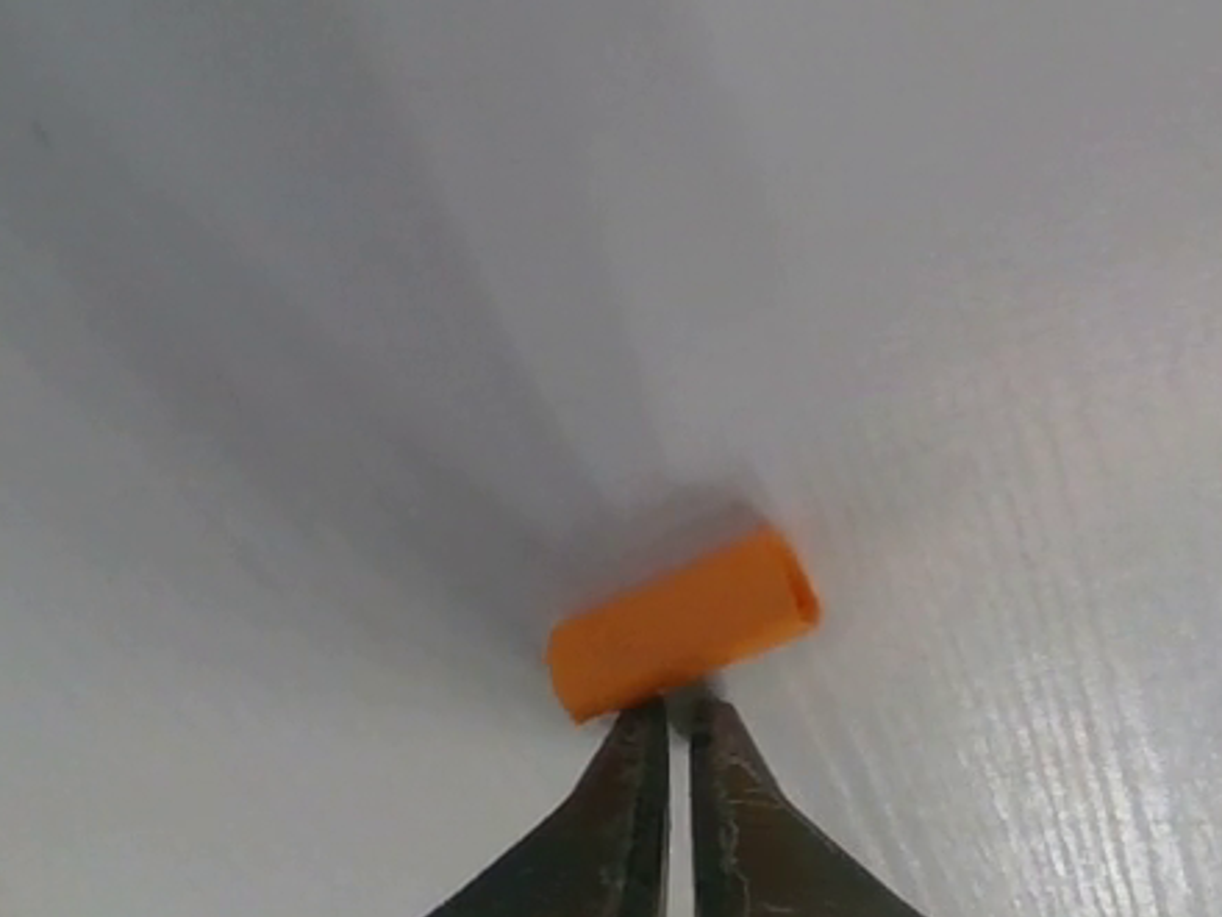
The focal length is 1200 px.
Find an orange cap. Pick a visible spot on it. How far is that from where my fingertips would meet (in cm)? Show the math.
Where the fingertips would meet: pixel (679, 722), depth ~ 14.9 cm
Orange cap: pixel (723, 609), depth ~ 13.5 cm
Forward = object depth - fingertip depth = 13.5 - 14.9 = -1.4 cm
Right of the fingertips ~ 0.5 cm
Down from the fingertips ~ -1.4 cm
Distance = sqrt(forward**2 + right**2 + down**2) = sqrt((-1.4)**2 + 0.5**2 + (-1.4)**2) = 2.0 cm
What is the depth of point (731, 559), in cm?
13.5
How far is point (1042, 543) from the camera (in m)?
0.135
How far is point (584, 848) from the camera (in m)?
0.096
